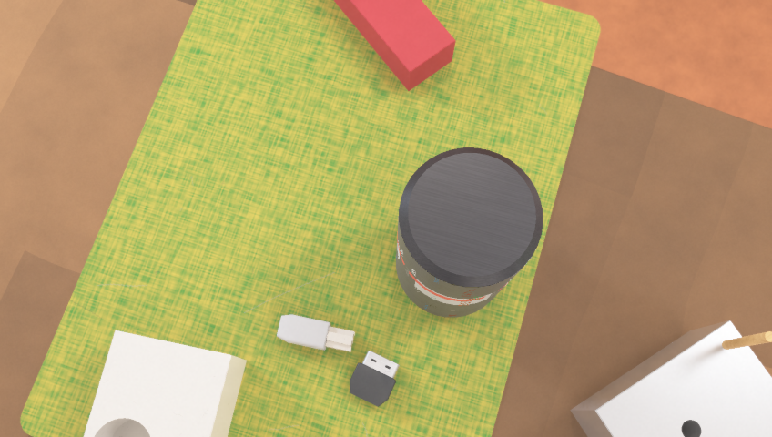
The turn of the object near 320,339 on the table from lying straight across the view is 12 degrees.
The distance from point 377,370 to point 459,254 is 12.8cm.
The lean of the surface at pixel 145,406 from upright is 90 degrees.
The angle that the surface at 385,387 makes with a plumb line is 89 degrees.
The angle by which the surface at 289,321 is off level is 7 degrees.
